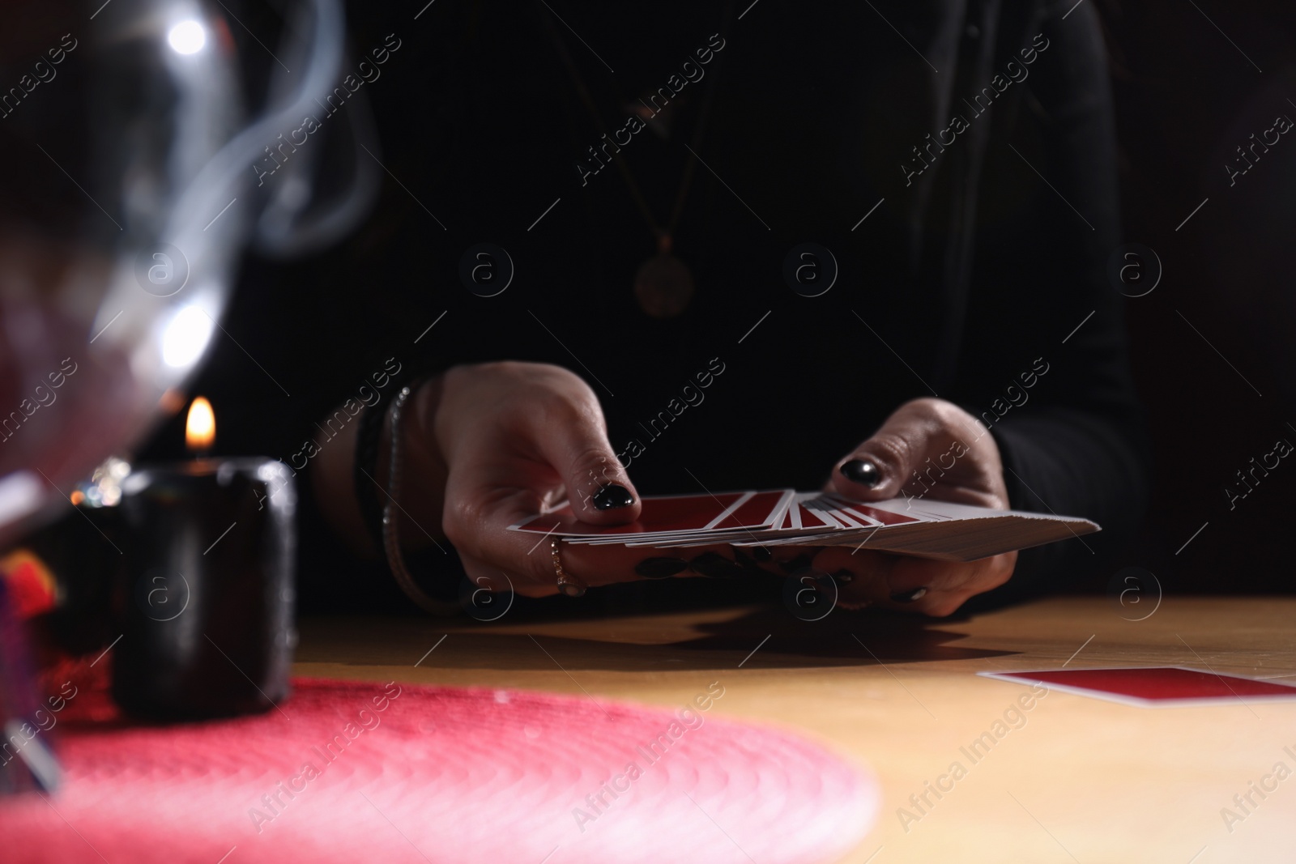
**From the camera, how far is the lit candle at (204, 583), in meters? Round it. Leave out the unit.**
0.39

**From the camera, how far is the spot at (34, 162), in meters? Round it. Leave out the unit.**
0.32

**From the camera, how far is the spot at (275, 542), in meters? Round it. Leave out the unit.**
0.39

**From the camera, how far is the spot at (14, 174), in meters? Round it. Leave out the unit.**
0.31

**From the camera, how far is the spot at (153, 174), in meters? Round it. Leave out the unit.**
0.33

